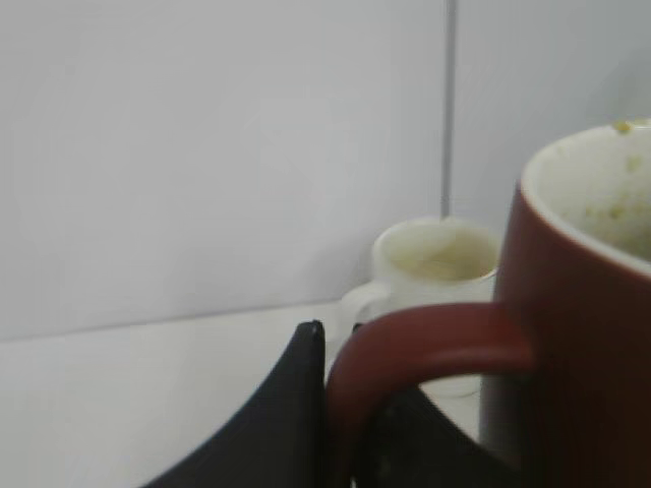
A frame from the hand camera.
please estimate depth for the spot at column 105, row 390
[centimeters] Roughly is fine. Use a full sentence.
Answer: The distance from the camera to the spot at column 105, row 390 is 36 centimeters.
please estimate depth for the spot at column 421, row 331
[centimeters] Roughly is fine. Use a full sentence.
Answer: The distance from the camera to the spot at column 421, row 331 is 8 centimeters.
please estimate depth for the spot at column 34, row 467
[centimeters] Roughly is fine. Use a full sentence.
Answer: The distance from the camera to the spot at column 34, row 467 is 31 centimeters.
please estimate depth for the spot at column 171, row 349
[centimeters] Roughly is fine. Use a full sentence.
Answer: The distance from the camera to the spot at column 171, row 349 is 40 centimeters.
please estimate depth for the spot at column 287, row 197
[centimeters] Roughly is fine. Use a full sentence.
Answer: The distance from the camera to the spot at column 287, row 197 is 38 centimeters.
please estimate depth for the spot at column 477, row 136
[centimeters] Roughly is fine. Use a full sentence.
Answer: The distance from the camera to the spot at column 477, row 136 is 37 centimeters.
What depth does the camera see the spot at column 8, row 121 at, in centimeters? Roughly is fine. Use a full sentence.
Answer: Looking through the camera, the spot at column 8, row 121 is about 33 centimeters away.
